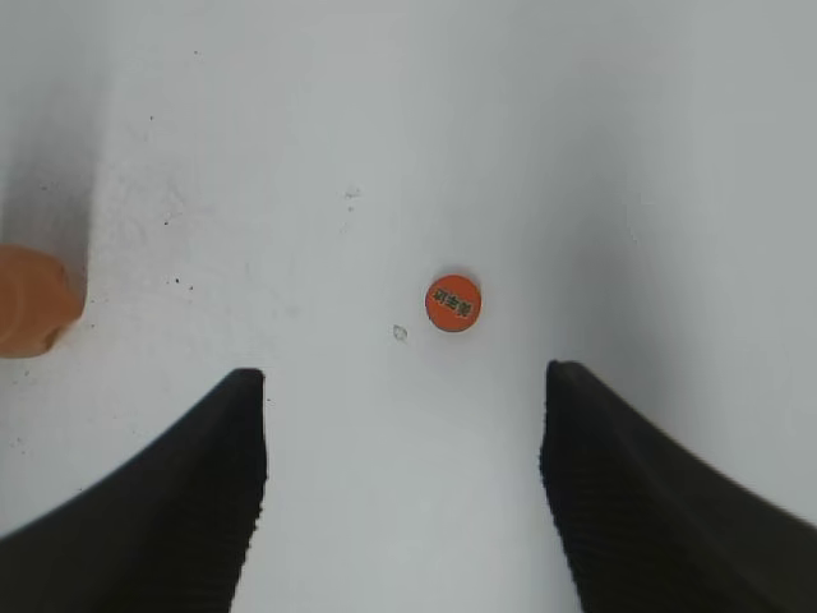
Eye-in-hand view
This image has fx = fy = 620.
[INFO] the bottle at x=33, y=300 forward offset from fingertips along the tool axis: 7.7 in
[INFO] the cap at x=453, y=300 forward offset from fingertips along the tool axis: 7.2 in
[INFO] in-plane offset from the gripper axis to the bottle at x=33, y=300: left: 7.3 in, then down: 2.7 in
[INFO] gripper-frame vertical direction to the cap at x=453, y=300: down
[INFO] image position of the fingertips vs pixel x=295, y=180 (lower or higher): lower
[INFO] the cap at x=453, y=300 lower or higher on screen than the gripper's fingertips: higher
